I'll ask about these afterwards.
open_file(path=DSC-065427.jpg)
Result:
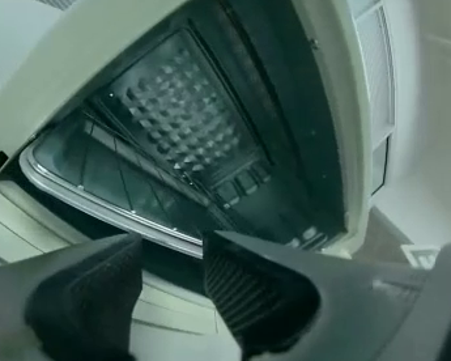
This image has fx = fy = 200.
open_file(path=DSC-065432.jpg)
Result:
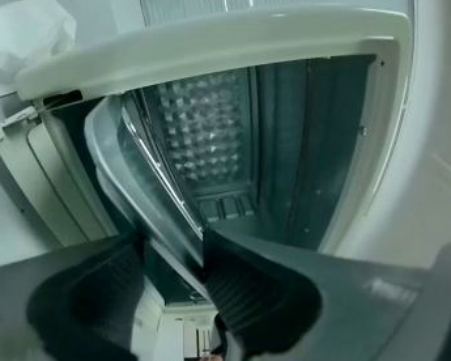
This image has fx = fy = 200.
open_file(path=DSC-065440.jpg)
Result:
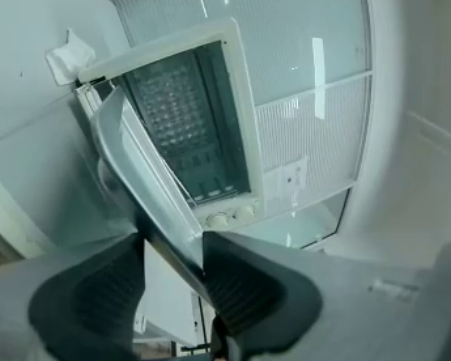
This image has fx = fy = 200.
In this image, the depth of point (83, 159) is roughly 8.5 inches.
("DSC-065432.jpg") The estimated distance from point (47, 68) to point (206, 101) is 11.2 inches.
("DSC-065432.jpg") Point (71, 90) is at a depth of 2.9 inches.
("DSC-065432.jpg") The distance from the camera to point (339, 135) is 6.6 inches.
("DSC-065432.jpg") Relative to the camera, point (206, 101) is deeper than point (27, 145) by 10.0 inches.
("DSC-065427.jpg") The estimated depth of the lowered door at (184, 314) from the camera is 8.5 inches.
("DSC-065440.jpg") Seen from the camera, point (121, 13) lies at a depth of 25.2 inches.
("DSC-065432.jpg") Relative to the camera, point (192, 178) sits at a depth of 16.9 inches.
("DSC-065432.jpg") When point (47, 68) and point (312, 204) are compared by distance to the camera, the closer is point (47, 68).
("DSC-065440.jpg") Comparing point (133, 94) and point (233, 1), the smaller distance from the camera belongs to point (133, 94).
